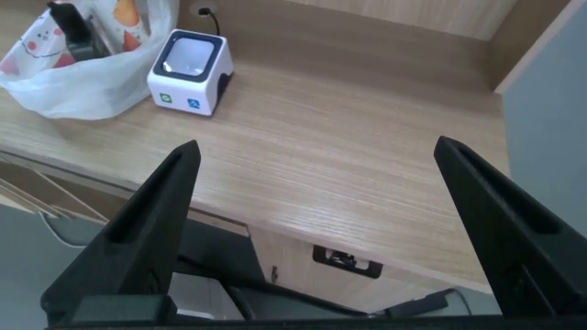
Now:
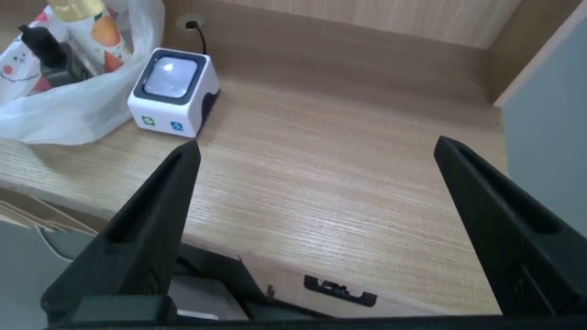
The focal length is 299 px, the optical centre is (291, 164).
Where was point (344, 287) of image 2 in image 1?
[352, 257]
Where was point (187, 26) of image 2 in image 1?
[200, 12]
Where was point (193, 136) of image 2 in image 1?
[209, 113]
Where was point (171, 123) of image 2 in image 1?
[189, 100]
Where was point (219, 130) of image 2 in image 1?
[233, 109]
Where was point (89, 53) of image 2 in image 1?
[110, 32]
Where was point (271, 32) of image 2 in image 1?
[282, 20]
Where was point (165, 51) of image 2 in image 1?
[183, 33]
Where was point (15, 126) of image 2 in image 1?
[42, 96]
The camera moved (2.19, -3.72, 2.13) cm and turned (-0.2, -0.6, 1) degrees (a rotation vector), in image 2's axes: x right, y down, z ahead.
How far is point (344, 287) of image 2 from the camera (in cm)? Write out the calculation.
Same point in image 1: (352, 257)
Lens distortion: small
Corrected for the turn = (352, 257) rotated by (0.2, 0.6, -1) degrees = (357, 255)
Disparity in y = 255 - 287 = -32 px
Pixels from centre = 255 - 164 = 91 px
Depth = (focal length × move down - pixels from centre × move ahead) / disparity = (299 × (-3.72) - 91 × 2.13) / (-32) = (-1112.28 - 193.83) / (-32) = -1306.11 / (-32) = 40.8 cm
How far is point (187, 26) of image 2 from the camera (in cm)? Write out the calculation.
Same point in image 1: (200, 12)
Lens distortion: small
Corrected for the turn = (200, 12) rotated by (0.2, 0.6, -1) degrees = (201, 13)
Disparity in x = 201 - 187 = 14 px
Pixels from centre = 201 - 291 = -90 px
Depth = (focal length × move right - pixels from centre × move ahead) / disparity = (299 × 2.19 - (-90) × 2.13) / 14 = (654.81 - (-191.7)) / 14 = 846.51 / 14 = 60.5 cm
